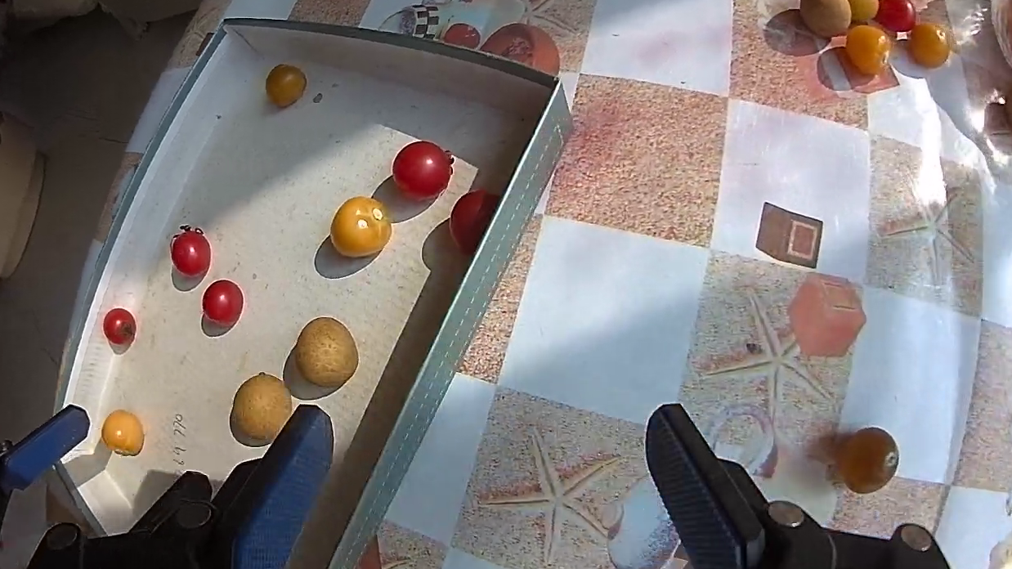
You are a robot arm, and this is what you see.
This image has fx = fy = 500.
Before the grasp: does the tan fruit at 325,345 fit within a 1.4cm grip aperture? Return a boolean.
=> False
Could a parallel gripper set to 1.3cm close around the red tomato at 420,172? Return a boolean.
=> False
I'd like to know which is nearer the camera: the tray at 239,168 or the tan fruit at 325,345.
=> tan fruit
Roughly how far is the tray at 239,168 from the brown fruit at 825,9 in the actual scene? Answer in centimetres.
=> 29.7
